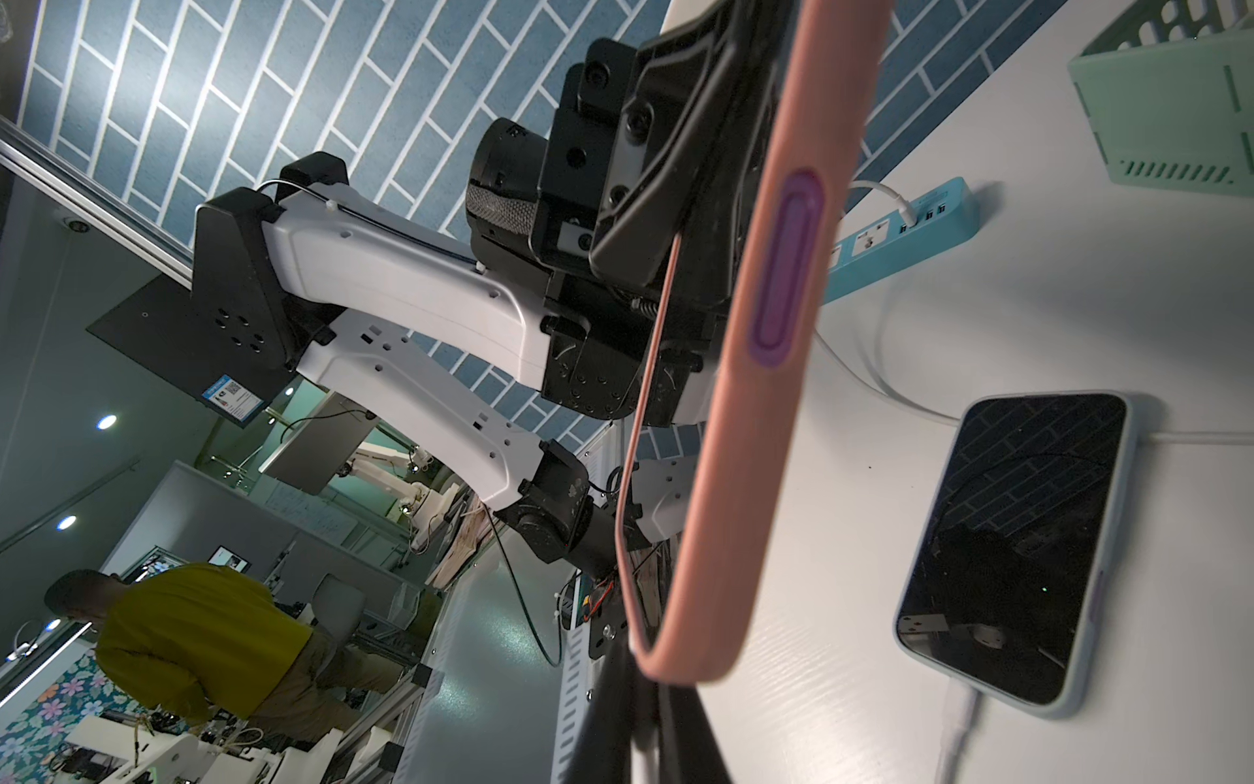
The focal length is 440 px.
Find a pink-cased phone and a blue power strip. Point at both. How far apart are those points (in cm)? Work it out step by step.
Pink-cased phone: at (842, 28), depth ≈ 5.0 cm
Blue power strip: at (885, 249), depth ≈ 39.7 cm
Offset across the image ≈ 22.5 cm
Depth offset = 39.7 - 5.0 = 34.7 cm
Total distance = √(offset across the image² + depth offset²) = √(22.5² + 34.7²) = 41.4 cm
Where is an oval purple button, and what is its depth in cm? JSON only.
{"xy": [799, 216], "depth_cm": 5.1}
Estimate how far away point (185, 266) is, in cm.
61.3
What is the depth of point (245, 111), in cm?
53.8
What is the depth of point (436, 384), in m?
0.366
